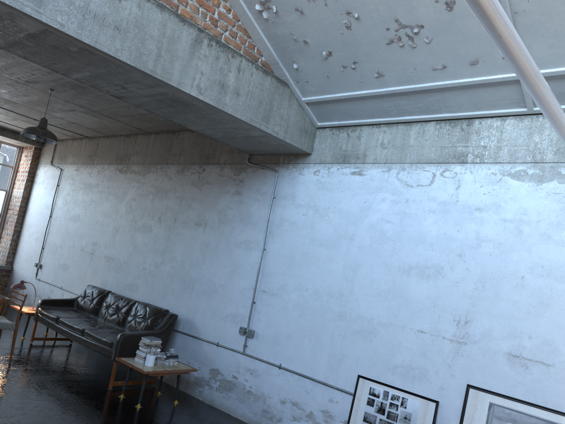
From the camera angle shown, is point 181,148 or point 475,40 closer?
point 475,40

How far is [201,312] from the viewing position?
6.96 meters

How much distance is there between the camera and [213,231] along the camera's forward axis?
7.14m

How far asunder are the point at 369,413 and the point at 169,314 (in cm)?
331

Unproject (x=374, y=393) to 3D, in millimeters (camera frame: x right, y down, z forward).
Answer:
(943, 1855, 4994)

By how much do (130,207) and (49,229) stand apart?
305cm

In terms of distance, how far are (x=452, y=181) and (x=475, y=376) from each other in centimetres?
188

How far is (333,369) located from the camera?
17.7 ft

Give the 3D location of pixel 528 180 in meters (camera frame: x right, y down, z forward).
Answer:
(2.26, -0.29, 4.50)

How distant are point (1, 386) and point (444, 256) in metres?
5.20

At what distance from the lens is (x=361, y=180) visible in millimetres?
5669

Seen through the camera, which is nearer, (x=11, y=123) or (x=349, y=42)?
(x=349, y=42)

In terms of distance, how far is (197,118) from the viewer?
18.3ft

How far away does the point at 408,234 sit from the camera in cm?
515

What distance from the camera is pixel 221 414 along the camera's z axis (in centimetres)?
617

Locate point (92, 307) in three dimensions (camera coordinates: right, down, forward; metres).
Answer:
(-3.12, 1.56, 8.04)

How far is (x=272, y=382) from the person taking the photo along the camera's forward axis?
589 centimetres

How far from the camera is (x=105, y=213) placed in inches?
363

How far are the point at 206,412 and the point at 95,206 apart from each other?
5.04m

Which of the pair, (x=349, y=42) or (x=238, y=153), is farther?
(x=238, y=153)

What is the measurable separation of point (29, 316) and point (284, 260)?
4.90m

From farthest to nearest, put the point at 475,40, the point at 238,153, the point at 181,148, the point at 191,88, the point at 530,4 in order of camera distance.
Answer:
the point at 181,148 → the point at 238,153 → the point at 191,88 → the point at 475,40 → the point at 530,4

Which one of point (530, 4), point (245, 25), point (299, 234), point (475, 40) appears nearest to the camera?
point (530, 4)
